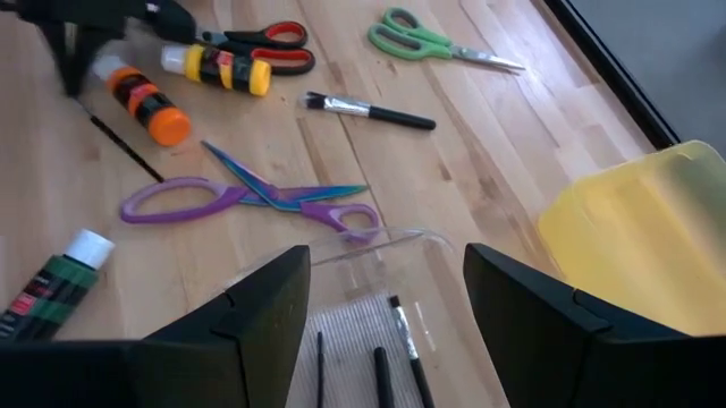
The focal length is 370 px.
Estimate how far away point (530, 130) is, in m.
0.421
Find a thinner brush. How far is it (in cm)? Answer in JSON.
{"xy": [334, 103], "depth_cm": 38.2}
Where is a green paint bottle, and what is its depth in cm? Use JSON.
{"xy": [34, 317], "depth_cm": 24.0}
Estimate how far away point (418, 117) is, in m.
0.391
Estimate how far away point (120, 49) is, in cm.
37.6
